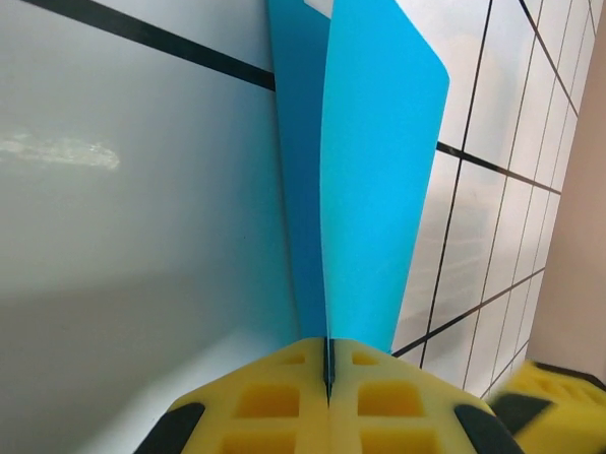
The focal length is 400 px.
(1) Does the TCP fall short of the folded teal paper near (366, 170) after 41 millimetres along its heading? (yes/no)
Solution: yes
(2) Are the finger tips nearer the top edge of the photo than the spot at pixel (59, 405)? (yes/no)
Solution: yes
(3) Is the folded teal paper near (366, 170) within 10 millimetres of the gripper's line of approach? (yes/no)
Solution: no
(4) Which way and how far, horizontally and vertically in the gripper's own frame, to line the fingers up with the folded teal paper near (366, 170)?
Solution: right by 12 millimetres, up by 26 millimetres
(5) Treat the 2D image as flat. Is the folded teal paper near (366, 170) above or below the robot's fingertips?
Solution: above
